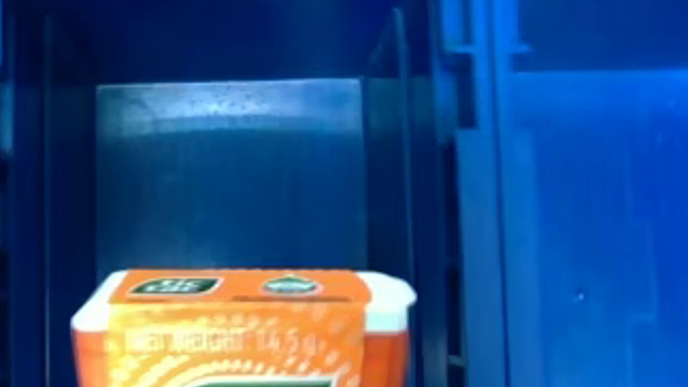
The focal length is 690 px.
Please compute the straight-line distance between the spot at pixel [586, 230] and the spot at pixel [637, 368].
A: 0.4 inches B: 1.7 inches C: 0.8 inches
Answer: B
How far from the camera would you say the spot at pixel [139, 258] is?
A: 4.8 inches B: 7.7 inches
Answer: B
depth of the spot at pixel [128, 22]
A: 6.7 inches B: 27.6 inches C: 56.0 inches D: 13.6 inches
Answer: A
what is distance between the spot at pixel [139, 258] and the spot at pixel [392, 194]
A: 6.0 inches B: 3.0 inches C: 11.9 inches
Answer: B
